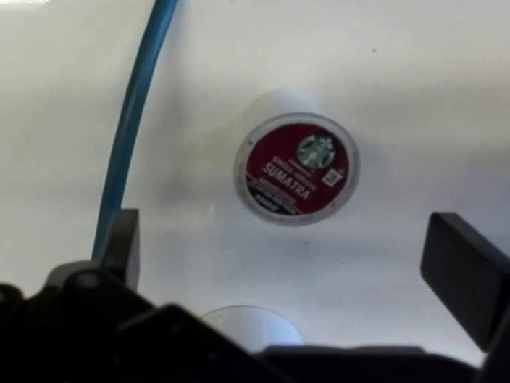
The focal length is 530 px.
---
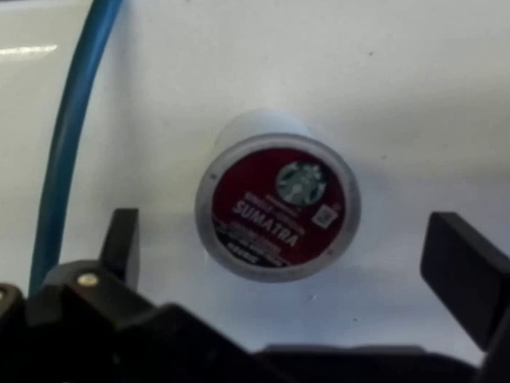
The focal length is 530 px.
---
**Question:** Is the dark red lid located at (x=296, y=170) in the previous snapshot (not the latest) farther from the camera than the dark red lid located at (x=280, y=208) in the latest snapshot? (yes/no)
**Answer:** Yes.

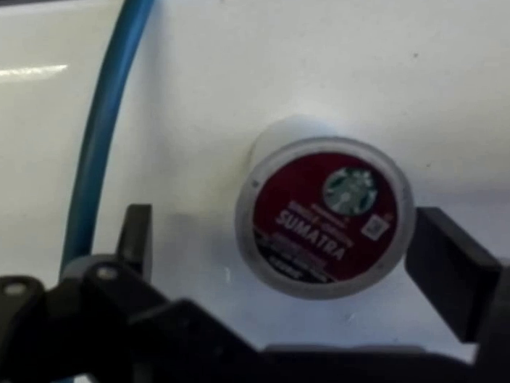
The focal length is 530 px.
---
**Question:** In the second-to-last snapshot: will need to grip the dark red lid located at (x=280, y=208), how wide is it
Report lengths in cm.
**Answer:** 4.8 cm.

